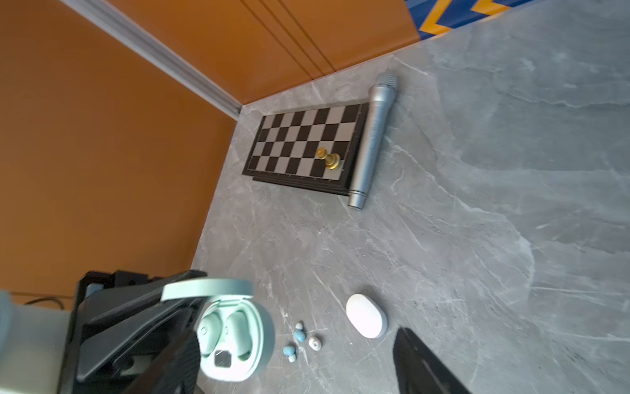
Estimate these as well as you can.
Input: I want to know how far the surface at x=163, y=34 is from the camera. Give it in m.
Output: It's roughly 0.660 metres from the lens.
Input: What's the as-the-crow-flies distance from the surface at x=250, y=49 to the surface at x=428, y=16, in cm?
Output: ~40.3 centimetres
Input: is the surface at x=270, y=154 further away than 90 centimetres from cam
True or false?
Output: False
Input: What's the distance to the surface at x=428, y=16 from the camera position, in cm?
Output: I'd say 48.4 centimetres.
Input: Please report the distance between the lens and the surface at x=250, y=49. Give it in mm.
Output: Approximately 647 millimetres.
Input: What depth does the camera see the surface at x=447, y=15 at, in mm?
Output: 475 millimetres from the camera.
